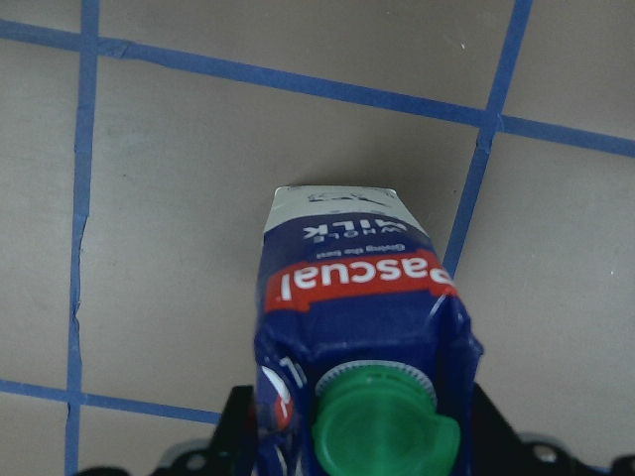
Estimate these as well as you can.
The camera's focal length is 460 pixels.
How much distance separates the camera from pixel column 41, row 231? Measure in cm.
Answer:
about 29.3 centimeters
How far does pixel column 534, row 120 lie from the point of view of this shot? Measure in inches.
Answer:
about 10.8 inches
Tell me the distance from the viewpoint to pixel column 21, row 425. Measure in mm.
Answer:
about 337 millimeters
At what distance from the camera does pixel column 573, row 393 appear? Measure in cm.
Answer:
about 33.2 centimeters
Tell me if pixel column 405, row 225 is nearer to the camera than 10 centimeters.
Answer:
no
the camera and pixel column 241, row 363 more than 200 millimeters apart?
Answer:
yes
